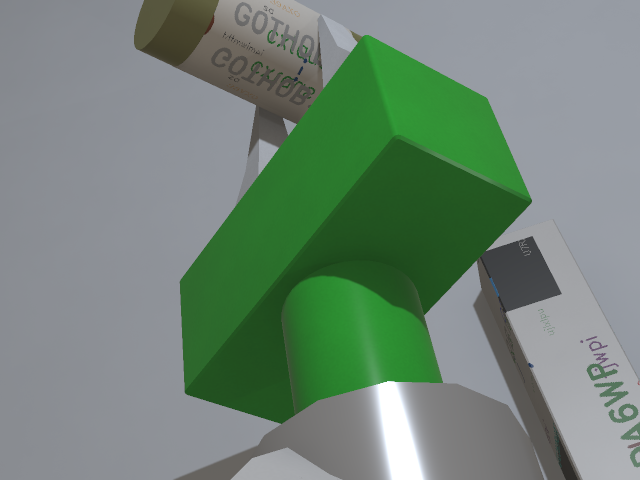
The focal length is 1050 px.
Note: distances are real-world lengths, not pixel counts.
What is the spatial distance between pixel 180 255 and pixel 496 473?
43.2 centimetres

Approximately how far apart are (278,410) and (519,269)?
0.725 ft

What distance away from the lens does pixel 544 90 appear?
0.669m

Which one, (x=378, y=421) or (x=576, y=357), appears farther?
(x=576, y=357)

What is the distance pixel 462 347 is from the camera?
0.557 meters

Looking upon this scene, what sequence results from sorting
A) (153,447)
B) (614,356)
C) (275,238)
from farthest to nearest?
(153,447) → (614,356) → (275,238)

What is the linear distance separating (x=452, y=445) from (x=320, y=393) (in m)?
0.049

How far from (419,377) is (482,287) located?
304 mm

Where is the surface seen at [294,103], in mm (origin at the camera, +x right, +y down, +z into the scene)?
(-10, -53, 404)

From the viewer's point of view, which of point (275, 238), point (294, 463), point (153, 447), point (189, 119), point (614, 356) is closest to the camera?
point (294, 463)

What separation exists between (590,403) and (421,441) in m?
0.262

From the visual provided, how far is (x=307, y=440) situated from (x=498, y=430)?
45 mm

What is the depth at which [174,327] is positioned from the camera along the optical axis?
23.97 inches

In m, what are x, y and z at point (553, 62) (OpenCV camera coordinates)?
(0.153, -0.116, 0.684)

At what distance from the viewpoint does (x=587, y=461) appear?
0.456 meters

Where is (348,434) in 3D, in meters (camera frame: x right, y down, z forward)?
(0.006, 0.044, 0.238)

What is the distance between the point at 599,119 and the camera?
642 millimetres

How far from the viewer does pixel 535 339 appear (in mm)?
503

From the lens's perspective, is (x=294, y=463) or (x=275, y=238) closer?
(x=294, y=463)

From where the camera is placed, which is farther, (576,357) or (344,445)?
(576,357)

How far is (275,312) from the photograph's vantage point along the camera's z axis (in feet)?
1.038

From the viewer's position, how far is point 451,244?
12.09 inches

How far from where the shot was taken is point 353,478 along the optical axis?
0.752 feet
